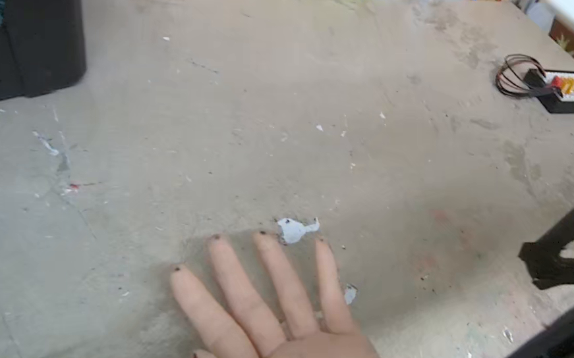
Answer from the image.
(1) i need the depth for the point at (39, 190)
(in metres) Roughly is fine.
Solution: 0.33 m.
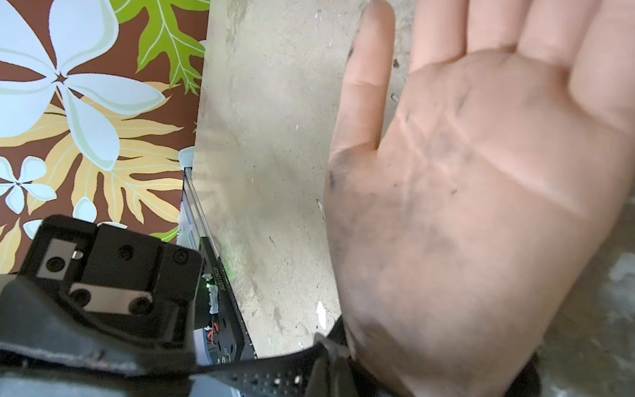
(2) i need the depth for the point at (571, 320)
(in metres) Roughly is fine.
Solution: 0.09 m.
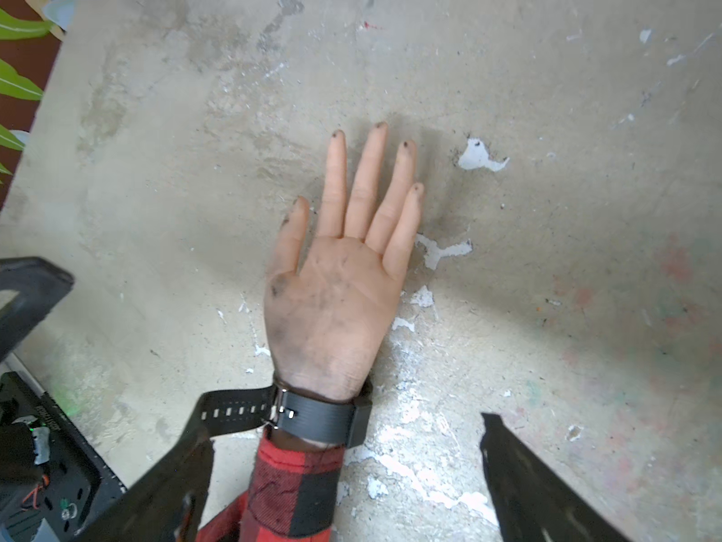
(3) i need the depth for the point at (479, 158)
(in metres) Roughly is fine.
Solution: 0.22 m.
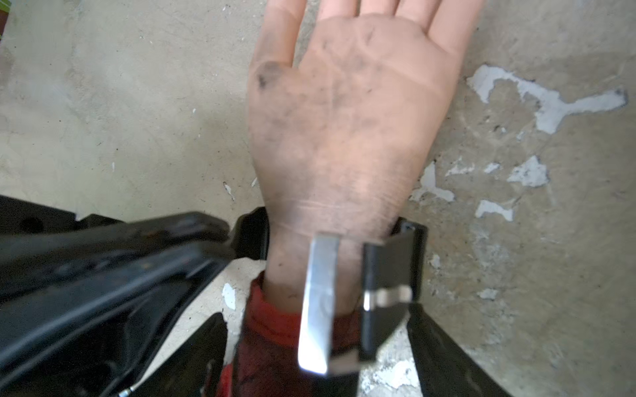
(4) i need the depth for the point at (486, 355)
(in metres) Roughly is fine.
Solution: 0.11 m.
